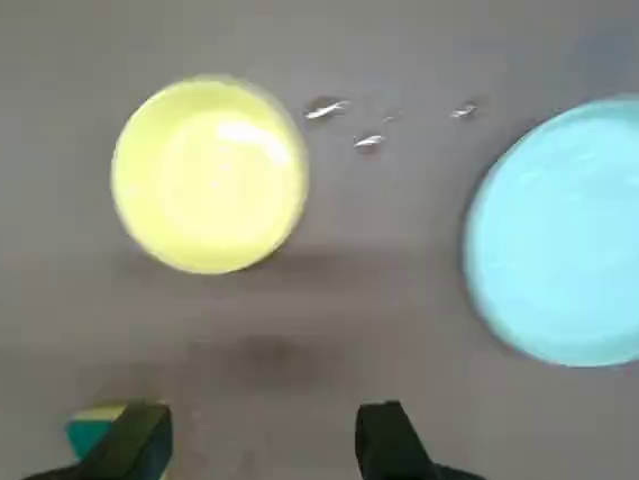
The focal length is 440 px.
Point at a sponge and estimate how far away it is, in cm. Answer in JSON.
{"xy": [90, 424], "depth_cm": 32.9}
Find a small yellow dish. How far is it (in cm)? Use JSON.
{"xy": [209, 169], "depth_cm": 30.5}
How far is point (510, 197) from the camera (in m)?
0.310
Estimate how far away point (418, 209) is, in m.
0.318
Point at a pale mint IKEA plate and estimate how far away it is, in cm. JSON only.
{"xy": [556, 250], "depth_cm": 31.7}
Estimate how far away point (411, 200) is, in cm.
31.7
